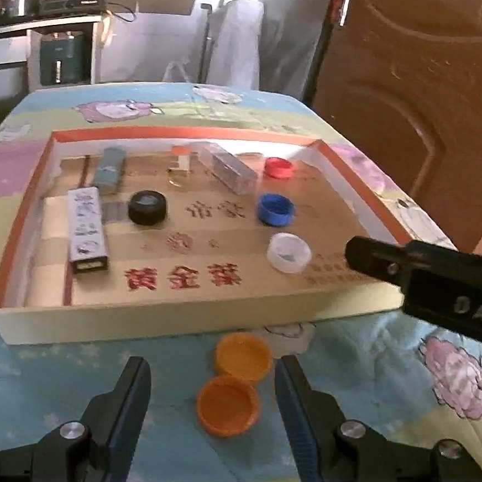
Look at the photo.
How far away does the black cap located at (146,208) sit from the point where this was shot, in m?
approx. 0.243 m
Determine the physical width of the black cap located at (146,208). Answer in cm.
approx. 2.9 cm
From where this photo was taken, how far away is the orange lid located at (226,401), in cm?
approx. 16.0 cm
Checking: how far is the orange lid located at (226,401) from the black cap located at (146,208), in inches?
approx. 5.9 in
